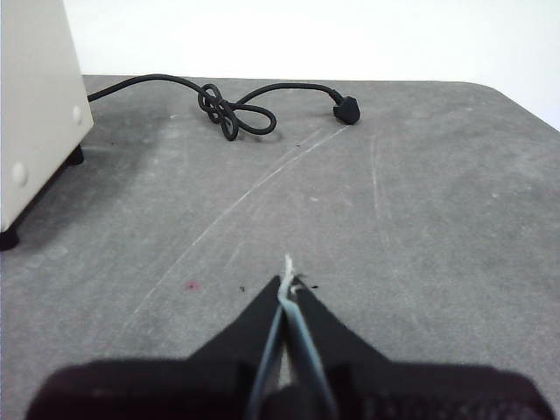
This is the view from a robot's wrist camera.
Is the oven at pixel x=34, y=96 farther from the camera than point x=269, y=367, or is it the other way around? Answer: oven at pixel x=34, y=96
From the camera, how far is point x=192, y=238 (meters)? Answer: 0.331
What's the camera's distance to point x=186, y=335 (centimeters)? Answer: 25.1
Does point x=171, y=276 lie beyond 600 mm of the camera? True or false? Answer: False
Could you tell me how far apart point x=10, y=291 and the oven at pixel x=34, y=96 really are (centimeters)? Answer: 15.4
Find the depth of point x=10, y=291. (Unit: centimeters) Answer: 27.4
